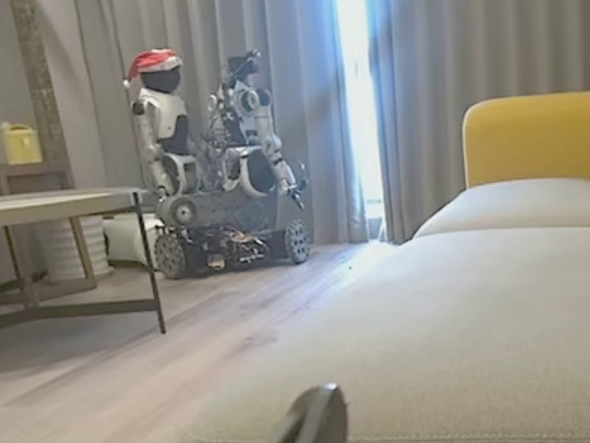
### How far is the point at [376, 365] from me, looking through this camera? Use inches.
30.4 in

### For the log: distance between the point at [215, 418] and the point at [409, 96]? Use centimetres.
331.9 cm

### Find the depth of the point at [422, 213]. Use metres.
3.930 m

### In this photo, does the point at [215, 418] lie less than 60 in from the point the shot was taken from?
Yes

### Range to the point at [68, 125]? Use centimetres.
414.1 cm

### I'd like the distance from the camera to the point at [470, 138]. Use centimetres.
304.8 cm

